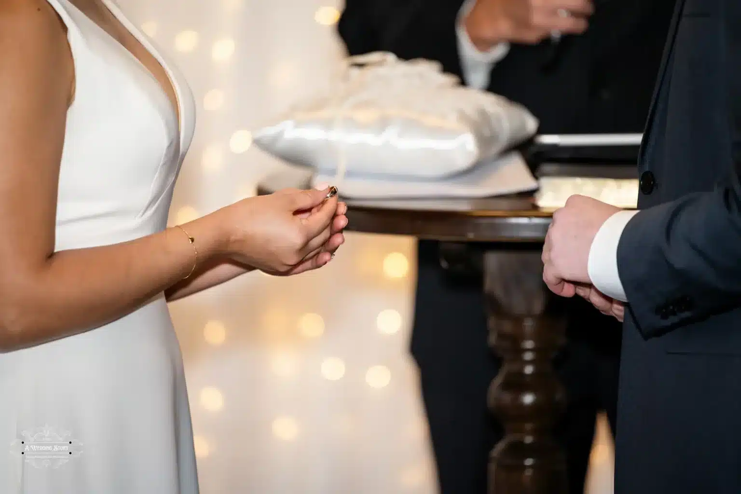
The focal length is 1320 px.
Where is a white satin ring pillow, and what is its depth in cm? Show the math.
Location: (397, 124)
Opposite edges: (253, 135), (535, 119)
Size in the image = sqrt((535 - 253)**2 + (135 - 119)**2) = 282 px
Actual size ~ 35.8 cm
Depth = focal length * actual size / size in the image = 1320 * 35.8 / 282 = 167.6 cm
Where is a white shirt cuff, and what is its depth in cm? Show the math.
Location: (608, 256)
Opposite edges: (604, 293), (613, 214)
Size in the image = sqrt((613 - 604)**2 + (293 - 214)**2) = 80 px
Actual size ~ 8.3 cm
Depth = focal length * actual size / size in the image = 1320 * 8.3 / 80 = 137.0 cm
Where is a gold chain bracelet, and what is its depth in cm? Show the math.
Location: (194, 250)
Opposite edges: (178, 224), (194, 270)
Size in the image = sqrt((194 - 178)**2 + (270 - 224)**2) = 49 px
Actual size ~ 5.1 cm
Depth = focal length * actual size / size in the image = 1320 * 5.1 / 49 = 137.4 cm
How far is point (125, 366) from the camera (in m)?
1.409
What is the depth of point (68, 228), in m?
1.364
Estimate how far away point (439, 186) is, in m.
1.633
